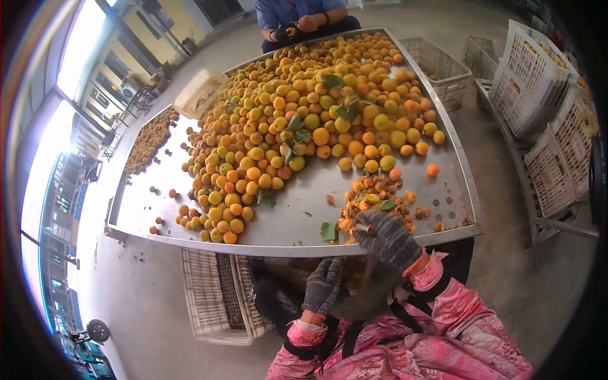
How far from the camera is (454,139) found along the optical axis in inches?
15.84

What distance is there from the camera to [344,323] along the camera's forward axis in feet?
1.380

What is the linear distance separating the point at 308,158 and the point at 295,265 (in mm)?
492

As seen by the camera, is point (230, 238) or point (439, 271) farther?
point (230, 238)

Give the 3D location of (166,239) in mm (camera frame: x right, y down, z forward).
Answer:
(-549, 227, 583)

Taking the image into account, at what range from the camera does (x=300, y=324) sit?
0.287m

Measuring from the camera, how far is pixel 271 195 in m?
0.577

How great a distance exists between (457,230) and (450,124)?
0.948 feet

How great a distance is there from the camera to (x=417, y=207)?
1.370ft

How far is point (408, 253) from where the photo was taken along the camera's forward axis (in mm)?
262

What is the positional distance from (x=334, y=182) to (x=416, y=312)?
1.426ft

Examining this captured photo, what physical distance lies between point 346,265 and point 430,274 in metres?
0.474

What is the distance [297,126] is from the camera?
0.534m

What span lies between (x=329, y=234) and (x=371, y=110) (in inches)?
13.65

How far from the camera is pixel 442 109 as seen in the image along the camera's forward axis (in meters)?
0.443

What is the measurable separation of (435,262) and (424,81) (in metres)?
0.567

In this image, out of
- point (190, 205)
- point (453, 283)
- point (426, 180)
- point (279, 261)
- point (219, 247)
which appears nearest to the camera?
point (453, 283)

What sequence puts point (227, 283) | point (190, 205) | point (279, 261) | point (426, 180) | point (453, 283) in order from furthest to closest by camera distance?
point (227, 283) → point (279, 261) → point (190, 205) → point (426, 180) → point (453, 283)

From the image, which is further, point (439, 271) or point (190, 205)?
point (190, 205)

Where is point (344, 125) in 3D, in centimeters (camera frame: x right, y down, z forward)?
(10.1, -15.4, 52.0)

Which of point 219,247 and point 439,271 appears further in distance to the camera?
point 219,247

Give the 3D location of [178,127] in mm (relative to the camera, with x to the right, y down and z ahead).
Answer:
(-837, -342, 1024)

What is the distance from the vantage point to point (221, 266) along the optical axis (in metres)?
0.921
